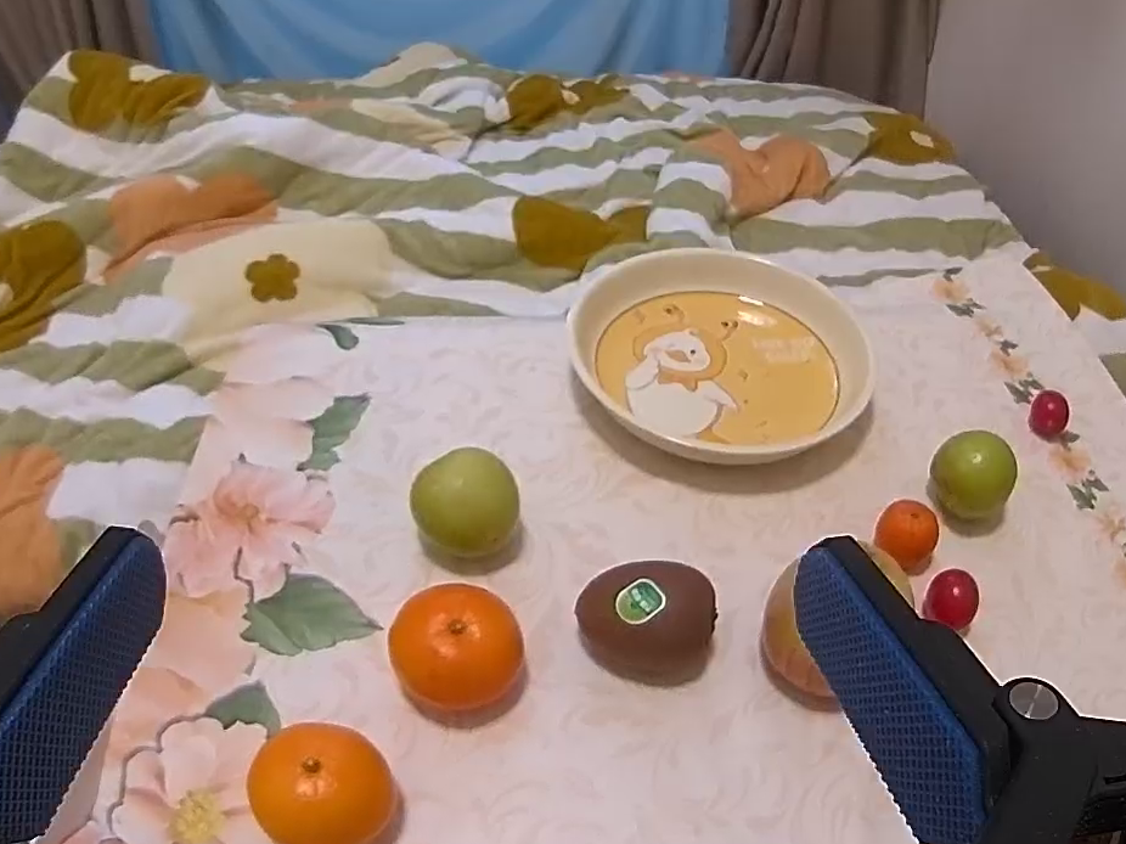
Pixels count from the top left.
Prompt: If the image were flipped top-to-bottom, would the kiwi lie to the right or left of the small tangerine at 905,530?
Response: left

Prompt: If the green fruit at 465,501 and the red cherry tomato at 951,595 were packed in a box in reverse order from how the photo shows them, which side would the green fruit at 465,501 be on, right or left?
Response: right

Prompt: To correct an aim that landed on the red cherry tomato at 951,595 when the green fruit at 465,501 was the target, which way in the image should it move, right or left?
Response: left

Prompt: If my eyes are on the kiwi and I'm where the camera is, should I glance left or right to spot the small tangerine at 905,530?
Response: right

